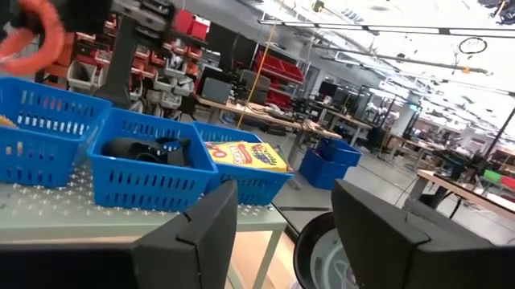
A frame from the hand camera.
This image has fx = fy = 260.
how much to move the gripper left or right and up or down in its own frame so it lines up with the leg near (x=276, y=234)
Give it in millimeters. right: 11, then down: 167
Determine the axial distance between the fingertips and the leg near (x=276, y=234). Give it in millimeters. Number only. 174
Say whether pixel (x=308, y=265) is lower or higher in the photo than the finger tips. lower
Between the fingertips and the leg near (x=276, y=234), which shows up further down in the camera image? the leg near (x=276, y=234)
